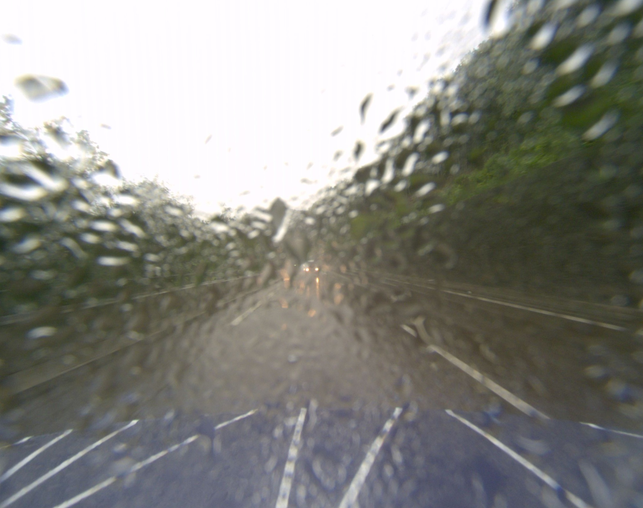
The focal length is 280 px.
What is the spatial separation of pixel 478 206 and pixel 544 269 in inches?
244

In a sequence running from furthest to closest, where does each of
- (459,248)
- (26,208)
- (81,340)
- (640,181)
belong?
(459,248), (26,208), (640,181), (81,340)

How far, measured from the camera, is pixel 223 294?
11.7 metres

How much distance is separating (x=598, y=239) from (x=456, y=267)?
24.0 ft

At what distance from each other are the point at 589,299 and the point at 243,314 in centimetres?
991

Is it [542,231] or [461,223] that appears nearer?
[542,231]

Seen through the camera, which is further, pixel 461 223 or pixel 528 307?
pixel 461 223

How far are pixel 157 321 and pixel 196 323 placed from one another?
0.97 meters

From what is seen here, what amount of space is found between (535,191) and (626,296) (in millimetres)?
5394

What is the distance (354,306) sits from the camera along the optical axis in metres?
9.57

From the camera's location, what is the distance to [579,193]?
9.51 metres

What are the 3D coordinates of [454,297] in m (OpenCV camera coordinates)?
(5.01, 1.67, 11.01)

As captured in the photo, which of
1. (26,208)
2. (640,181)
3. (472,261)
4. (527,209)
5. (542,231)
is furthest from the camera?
(472,261)

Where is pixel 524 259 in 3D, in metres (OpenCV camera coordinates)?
(7.45, 0.24, 10.90)

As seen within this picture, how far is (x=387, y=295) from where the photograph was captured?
1191 centimetres

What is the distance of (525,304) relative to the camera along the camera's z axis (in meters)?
9.20

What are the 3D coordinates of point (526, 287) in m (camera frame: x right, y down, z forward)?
(7.16, 1.22, 10.34)

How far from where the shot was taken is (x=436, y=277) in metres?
17.5

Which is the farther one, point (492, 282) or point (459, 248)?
point (459, 248)

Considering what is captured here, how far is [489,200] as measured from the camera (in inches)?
569

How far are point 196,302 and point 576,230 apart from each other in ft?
40.0

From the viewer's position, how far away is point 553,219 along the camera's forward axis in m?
10.2

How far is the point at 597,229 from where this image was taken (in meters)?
8.56
